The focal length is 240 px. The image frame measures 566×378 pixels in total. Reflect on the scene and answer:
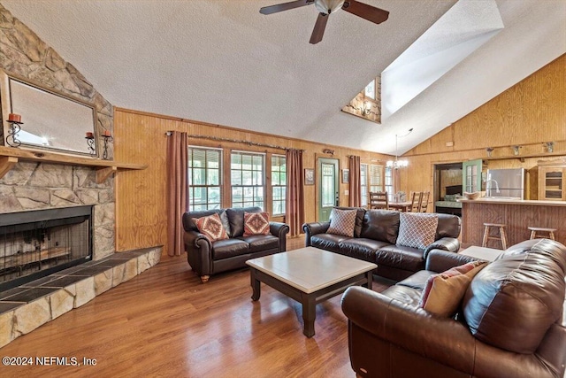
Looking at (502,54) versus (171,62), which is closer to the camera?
(171,62)

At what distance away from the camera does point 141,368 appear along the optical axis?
5.52ft

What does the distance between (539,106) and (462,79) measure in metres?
2.57

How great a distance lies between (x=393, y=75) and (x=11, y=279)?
306 inches

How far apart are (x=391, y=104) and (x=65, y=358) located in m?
7.21

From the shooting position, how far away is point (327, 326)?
219 centimetres

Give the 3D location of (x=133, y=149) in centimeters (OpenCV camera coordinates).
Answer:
(-244, -65, 390)

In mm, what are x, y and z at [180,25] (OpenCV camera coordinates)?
(-1240, -1986, 2893)

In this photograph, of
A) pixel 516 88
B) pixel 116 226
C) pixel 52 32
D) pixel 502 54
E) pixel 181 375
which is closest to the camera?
pixel 181 375

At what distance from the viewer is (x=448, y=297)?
1242 millimetres

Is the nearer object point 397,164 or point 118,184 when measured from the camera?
point 118,184

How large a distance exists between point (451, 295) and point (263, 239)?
2745mm

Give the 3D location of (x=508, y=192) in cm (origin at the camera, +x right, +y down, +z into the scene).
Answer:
(613, 10, 646)

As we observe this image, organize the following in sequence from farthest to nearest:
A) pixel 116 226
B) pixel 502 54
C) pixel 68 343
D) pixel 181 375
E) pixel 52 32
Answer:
pixel 502 54
pixel 116 226
pixel 52 32
pixel 68 343
pixel 181 375

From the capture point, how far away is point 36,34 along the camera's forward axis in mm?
2729

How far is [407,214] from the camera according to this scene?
338 centimetres

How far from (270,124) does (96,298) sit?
13.1 ft

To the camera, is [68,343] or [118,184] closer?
[68,343]

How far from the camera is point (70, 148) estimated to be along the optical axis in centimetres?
300

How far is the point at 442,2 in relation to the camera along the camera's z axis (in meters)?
3.25

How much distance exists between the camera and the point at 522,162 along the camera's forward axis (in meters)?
6.52

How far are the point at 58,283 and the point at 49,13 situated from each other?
2871 mm

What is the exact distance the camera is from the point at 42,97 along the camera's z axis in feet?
9.14
